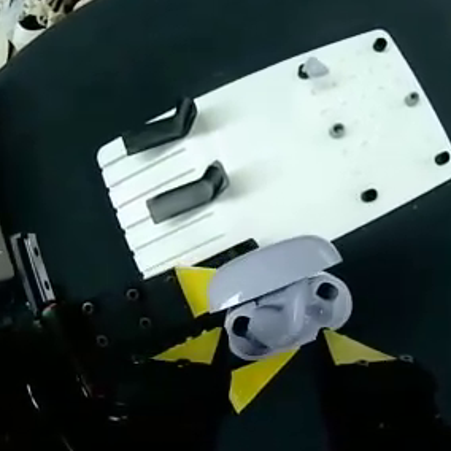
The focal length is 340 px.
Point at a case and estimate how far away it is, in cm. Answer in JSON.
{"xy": [275, 283], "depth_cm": 10.3}
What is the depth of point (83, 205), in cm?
27.7
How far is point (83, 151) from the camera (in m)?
0.281
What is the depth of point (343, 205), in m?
0.273
